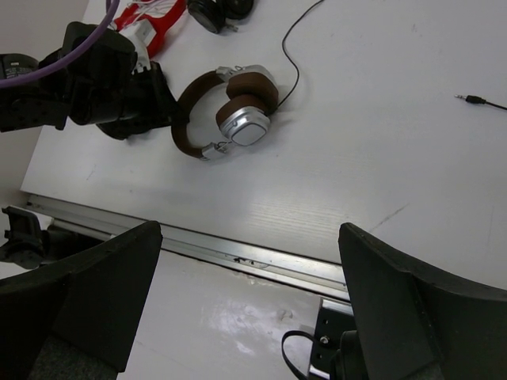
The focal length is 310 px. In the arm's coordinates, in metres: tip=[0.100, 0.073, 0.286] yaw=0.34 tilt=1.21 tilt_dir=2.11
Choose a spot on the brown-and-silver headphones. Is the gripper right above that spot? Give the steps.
Brown-and-silver headphones: at (243, 122)
Spot straight below the gripper: (359, 260)
Error right in the picture ≈ -0.130 m
Error up in the picture ≈ 0.190 m
Picture right, in the arm's axes = (cos(yaw), sin(yaw)) = (cos(0.34), sin(0.34)) = (0.943, 0.333)
Picture up, in the arm's axes = (-sin(yaw), cos(yaw)) = (-0.333, 0.943)
Move = error right × picture right + error up × picture up = -0.130 × (0.943, 0.333) + 0.190 × (-0.333, 0.943) = (-0.186, 0.136) m
Goal = tip + move = (0.100, 0.073) + (-0.186, 0.136) = (-0.086, 0.209) m
Length of the move = √((-0.186)² + 0.136²) = 0.230 m
Lined up (within 0.02 m)? 0.230 ≥ 0.02, so no
